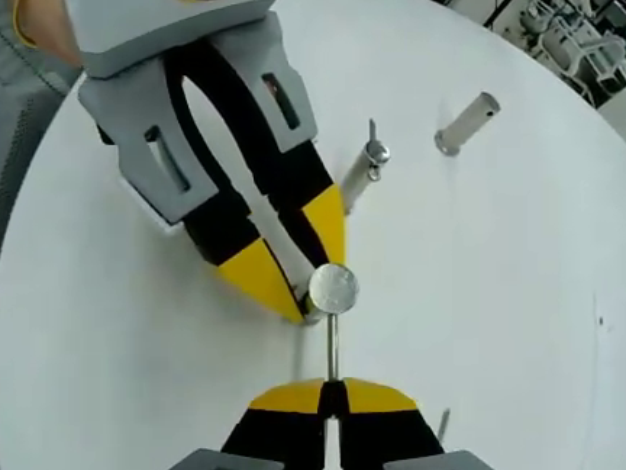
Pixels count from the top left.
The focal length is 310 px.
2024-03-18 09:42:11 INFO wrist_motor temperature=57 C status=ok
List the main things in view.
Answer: two grippers, metal pins, white table
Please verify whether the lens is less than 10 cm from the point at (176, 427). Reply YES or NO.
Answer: NO
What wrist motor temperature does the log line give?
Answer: The log line gives a wrist motor temperature of 57 C.
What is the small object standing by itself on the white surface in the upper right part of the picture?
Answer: a metal pin
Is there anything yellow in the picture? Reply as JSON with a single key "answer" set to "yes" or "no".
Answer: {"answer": "yes"}
